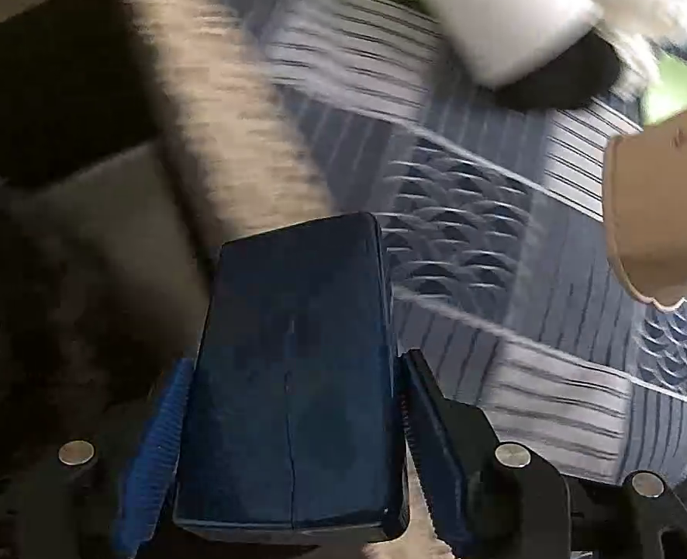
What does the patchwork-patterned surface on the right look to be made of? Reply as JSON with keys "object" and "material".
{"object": "patchwork-patterned surface", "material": "fabric"}

What's the camera's distance to the point at <638, 112> in centimeters? Digits only.
24.4

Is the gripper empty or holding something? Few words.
holding something

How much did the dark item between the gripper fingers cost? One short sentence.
Can't tell its price from the photo.

Tell me which of the dark blue box near <296, 369> and the point at <226, 135> is more distant from the lens.
point at <226, 135>

Distance of the point at <260, 252> from camera < 20 centimetres?
Yes.

